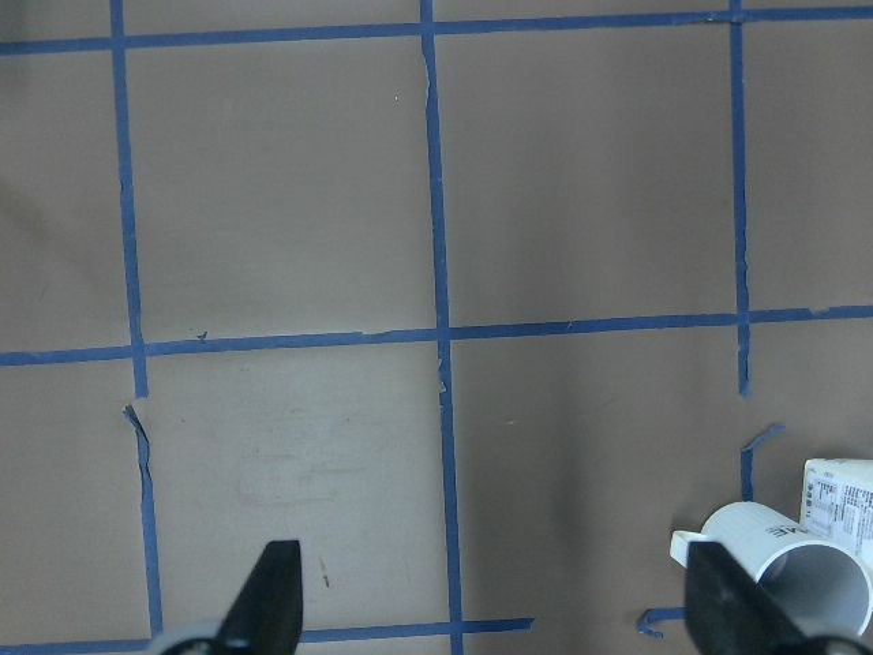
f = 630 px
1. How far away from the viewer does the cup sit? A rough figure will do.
47 cm
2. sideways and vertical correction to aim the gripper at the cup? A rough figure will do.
26 cm right, 16 cm down
